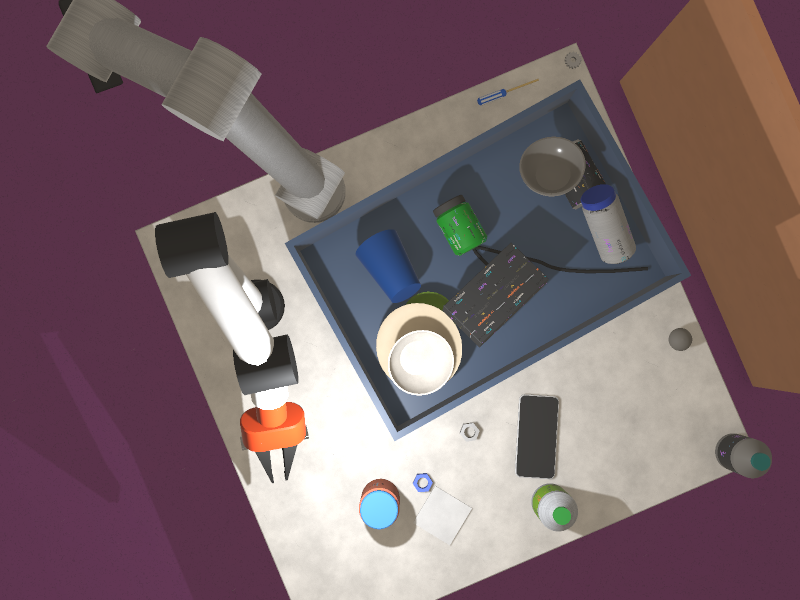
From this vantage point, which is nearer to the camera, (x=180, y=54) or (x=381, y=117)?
(x=180, y=54)

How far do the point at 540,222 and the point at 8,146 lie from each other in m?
1.558

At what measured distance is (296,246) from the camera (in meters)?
1.890

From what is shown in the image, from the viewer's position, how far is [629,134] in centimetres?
279.1

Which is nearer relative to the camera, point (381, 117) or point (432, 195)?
point (432, 195)

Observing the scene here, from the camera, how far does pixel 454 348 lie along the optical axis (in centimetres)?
190.7

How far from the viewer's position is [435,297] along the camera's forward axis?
1957mm

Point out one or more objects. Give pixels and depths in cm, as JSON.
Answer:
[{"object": "jar", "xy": [379, 504], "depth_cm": 182.6}, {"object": "screwdriver", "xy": [499, 94], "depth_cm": 197.4}]

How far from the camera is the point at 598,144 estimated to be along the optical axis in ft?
6.344

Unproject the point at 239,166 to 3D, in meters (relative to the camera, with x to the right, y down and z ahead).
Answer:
(-0.425, -0.354, 2.790)

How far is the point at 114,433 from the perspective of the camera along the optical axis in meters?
2.769

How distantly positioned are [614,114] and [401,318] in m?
1.157

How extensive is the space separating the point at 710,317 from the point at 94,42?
6.182 feet

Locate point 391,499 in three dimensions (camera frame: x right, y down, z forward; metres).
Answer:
(-0.015, 0.346, 1.826)

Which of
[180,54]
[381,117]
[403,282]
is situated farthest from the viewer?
[381,117]

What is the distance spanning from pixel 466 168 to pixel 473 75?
0.888 metres

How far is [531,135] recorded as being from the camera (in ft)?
6.511

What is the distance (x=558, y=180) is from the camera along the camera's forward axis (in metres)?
1.900
